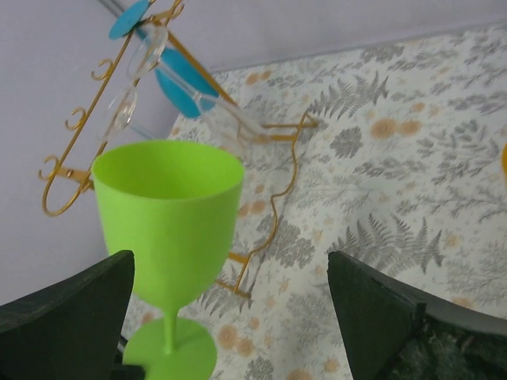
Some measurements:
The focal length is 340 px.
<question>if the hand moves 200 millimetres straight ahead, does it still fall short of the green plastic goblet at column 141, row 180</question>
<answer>No</answer>
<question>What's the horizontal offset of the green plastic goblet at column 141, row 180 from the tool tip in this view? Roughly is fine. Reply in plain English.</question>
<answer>Should be 58 millimetres left.</answer>
